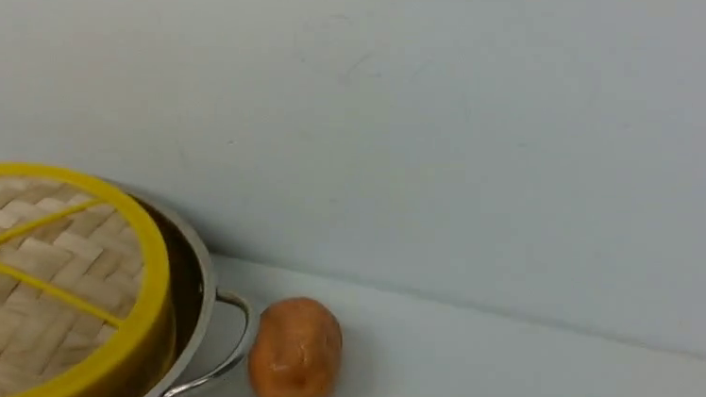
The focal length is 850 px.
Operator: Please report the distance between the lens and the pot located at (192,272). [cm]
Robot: 60.2 centimetres
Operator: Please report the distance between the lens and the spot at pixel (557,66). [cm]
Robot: 52.1 centimetres
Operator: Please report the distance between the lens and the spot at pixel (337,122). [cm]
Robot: 60.1 centimetres
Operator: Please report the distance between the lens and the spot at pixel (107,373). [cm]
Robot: 51.0 centimetres
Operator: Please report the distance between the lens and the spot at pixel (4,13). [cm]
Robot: 62.1 centimetres
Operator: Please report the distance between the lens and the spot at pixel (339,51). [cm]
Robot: 56.3 centimetres
